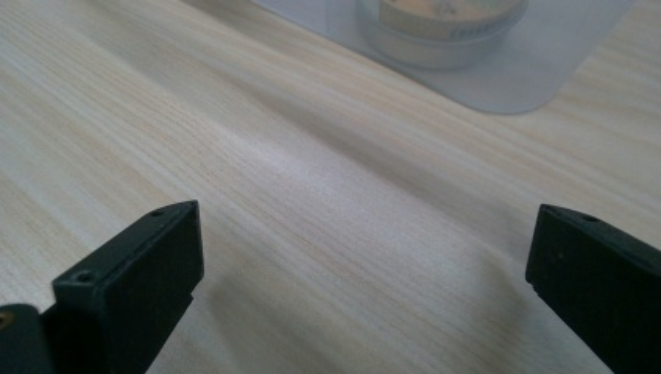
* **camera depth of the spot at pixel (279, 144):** 12.5 cm.
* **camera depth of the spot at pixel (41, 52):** 14.7 cm.
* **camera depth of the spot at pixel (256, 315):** 9.7 cm.
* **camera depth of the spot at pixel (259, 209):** 11.3 cm.
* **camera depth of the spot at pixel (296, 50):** 14.8 cm.
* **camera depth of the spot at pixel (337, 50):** 14.8 cm.
